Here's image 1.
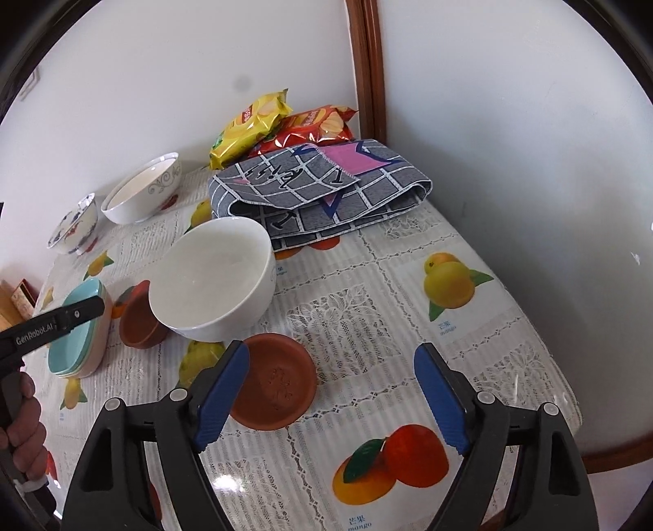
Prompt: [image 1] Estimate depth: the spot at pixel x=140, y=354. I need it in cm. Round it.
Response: 21

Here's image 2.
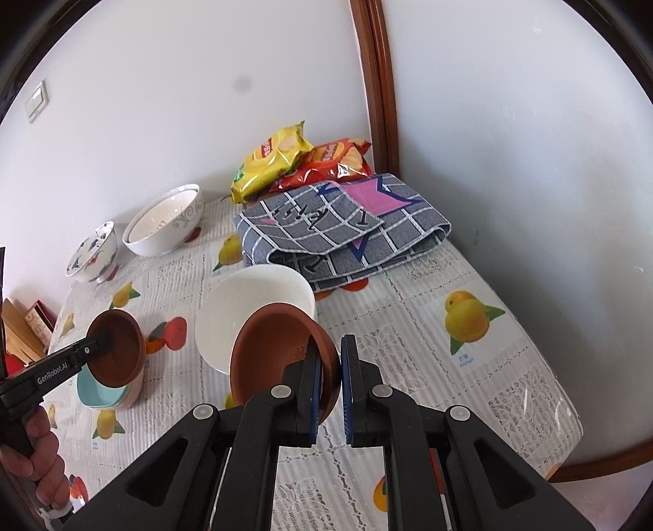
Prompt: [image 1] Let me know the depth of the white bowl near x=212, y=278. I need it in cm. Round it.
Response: 23

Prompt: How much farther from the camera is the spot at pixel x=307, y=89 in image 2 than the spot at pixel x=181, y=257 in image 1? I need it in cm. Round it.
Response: 23

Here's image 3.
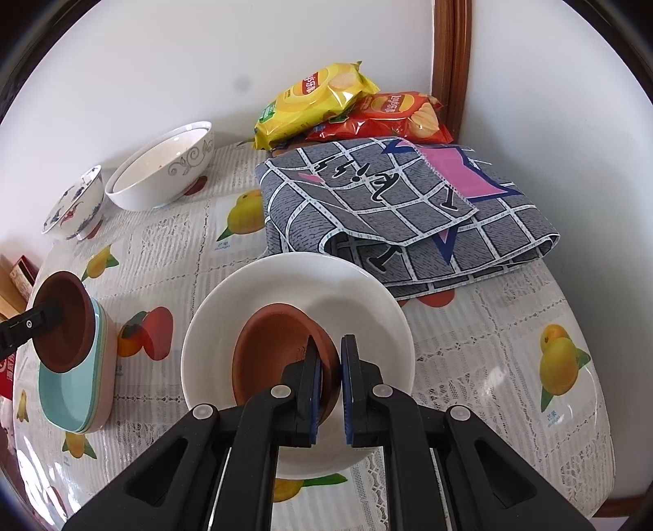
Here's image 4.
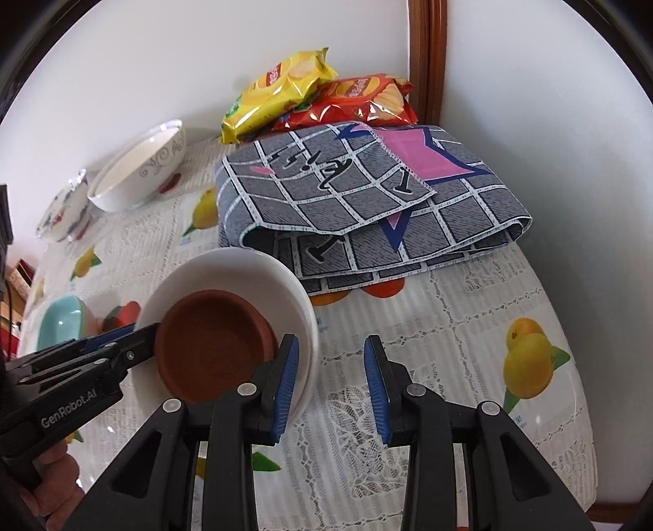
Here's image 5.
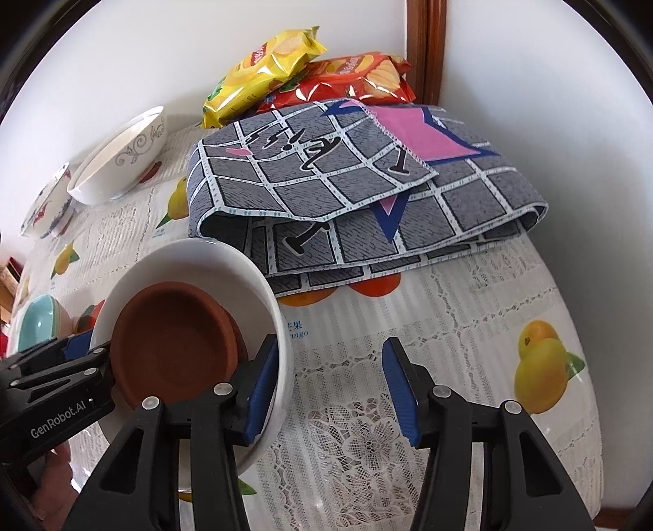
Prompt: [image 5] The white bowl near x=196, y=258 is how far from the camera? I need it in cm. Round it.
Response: 12

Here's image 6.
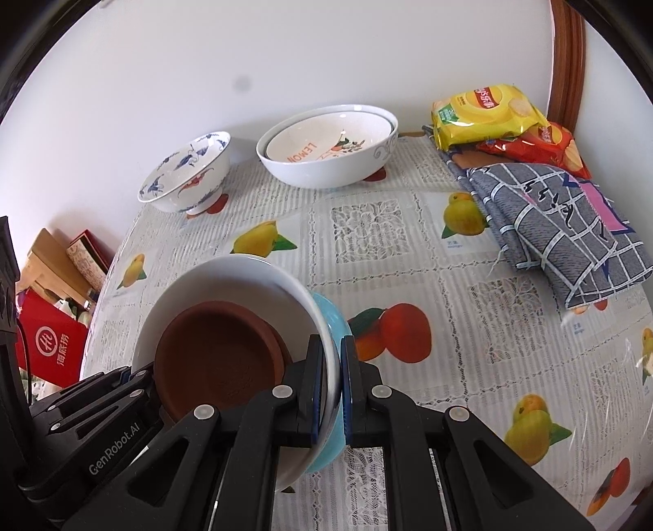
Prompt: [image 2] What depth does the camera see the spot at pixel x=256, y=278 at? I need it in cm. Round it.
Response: 26

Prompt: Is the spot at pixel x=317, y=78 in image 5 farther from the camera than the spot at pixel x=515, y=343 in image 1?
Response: Yes.

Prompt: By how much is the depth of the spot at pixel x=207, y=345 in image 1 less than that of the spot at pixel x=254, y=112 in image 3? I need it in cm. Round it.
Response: 16

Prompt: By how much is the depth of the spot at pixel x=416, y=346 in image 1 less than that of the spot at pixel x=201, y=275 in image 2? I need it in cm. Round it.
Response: 16

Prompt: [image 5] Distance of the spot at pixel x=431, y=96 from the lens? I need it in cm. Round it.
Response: 36

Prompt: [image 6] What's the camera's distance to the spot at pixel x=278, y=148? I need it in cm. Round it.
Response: 34

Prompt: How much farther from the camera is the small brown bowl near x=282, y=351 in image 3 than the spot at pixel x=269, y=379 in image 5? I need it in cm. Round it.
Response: 5

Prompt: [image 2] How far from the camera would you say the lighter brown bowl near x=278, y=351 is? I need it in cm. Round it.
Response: 13

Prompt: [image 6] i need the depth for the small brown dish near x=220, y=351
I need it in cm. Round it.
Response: 12

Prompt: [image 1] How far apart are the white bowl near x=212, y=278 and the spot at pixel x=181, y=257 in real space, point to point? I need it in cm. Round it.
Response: 4

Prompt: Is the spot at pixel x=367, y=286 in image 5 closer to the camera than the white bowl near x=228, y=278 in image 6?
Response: No.

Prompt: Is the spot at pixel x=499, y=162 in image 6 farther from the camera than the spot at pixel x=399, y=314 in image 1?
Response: Yes.

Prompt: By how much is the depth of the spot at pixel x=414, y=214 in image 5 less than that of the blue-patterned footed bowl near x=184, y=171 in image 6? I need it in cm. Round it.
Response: 22

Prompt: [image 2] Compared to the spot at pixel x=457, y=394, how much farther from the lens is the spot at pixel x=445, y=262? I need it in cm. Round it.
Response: 11

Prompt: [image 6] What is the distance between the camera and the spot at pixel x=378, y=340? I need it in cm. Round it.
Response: 20

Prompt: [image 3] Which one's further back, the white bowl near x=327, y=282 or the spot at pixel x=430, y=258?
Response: spot at pixel x=430, y=258

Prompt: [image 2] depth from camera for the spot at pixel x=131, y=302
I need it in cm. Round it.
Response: 34

